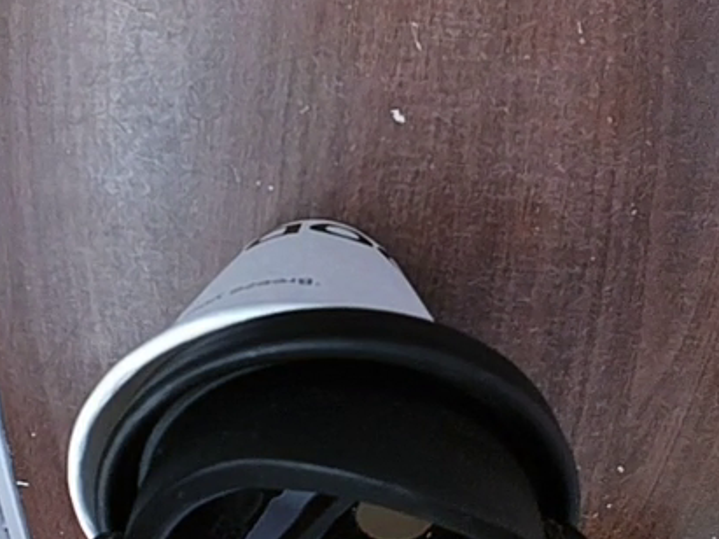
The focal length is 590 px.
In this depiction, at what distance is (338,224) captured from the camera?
194mm

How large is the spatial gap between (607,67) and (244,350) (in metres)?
0.166

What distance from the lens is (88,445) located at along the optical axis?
0.303ft

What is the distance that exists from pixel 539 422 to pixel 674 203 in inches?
6.02

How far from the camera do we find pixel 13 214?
0.192 meters

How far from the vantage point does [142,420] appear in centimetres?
8.3

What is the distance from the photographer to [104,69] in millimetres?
178

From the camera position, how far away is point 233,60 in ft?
0.588

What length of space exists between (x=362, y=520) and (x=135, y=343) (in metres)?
0.155

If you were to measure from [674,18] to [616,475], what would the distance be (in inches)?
7.51

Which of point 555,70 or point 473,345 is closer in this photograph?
point 473,345

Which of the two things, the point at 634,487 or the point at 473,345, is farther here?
the point at 634,487

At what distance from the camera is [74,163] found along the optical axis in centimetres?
18.8

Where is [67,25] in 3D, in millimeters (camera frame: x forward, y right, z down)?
(172, -98, -82)

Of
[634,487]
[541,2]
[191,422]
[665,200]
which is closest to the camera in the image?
[191,422]

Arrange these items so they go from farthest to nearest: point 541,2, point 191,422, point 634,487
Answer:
point 634,487 > point 541,2 > point 191,422

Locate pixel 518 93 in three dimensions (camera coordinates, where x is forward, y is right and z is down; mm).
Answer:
(186, 53, -58)

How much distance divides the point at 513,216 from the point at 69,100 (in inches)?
6.22

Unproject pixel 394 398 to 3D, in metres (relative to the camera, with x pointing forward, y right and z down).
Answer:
(0.081, 0.005, 0.018)

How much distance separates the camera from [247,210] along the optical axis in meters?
0.196

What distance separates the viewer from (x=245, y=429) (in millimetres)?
73

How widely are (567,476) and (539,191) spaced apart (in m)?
0.126
